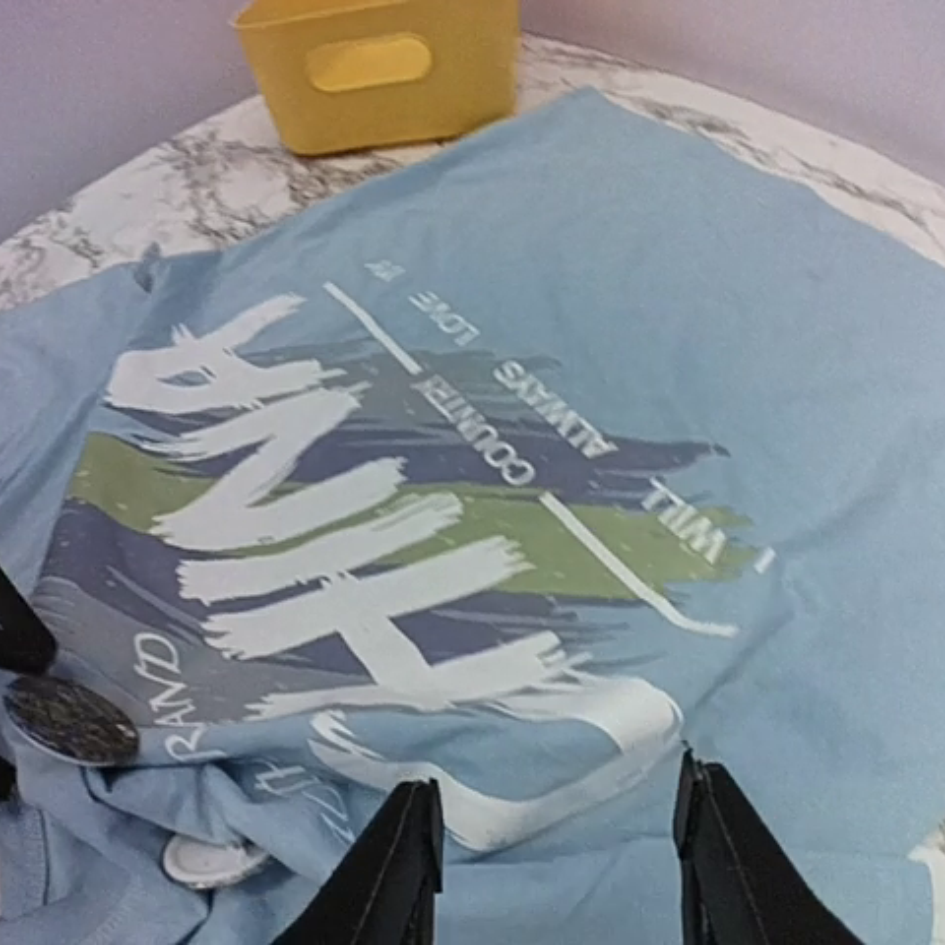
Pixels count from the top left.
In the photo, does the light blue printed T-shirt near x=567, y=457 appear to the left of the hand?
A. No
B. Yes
A
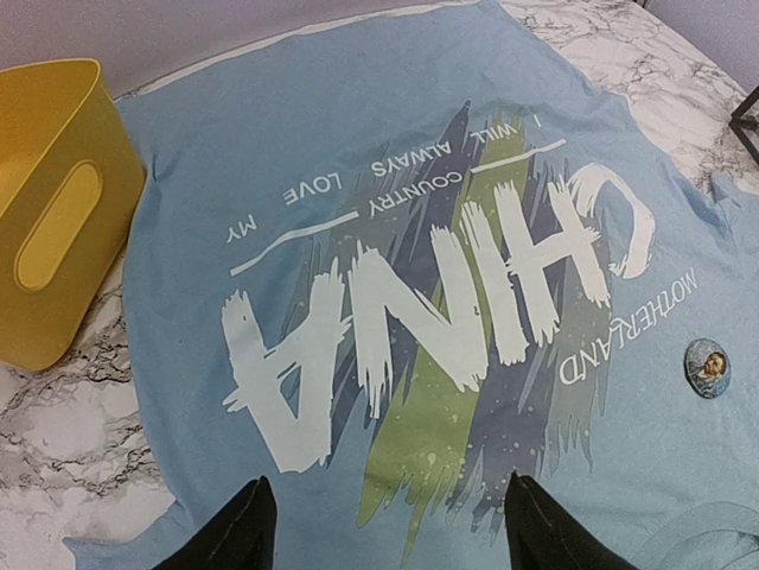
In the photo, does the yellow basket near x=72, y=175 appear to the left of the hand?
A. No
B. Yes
B
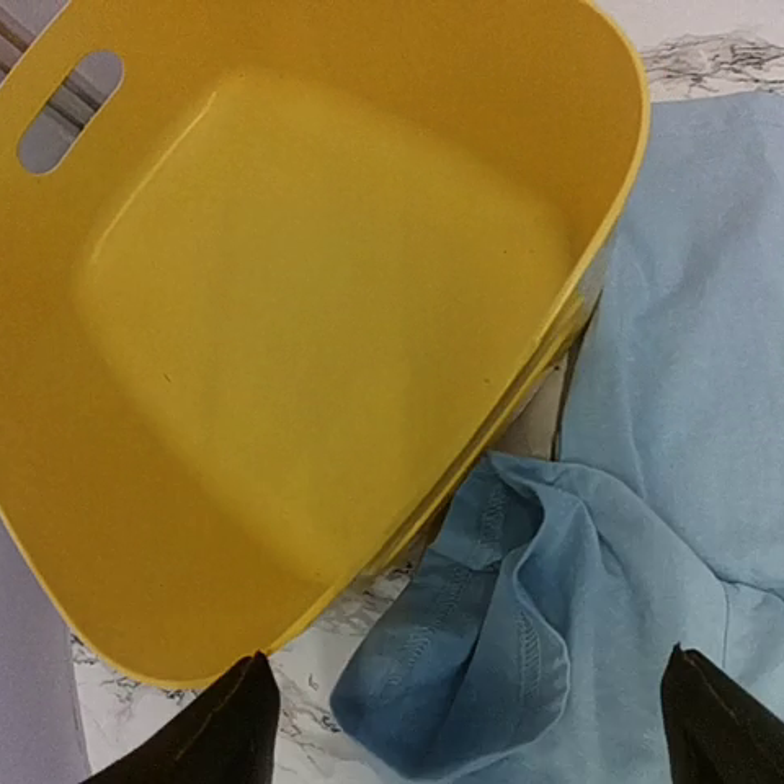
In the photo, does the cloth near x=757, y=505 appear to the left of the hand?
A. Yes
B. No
B
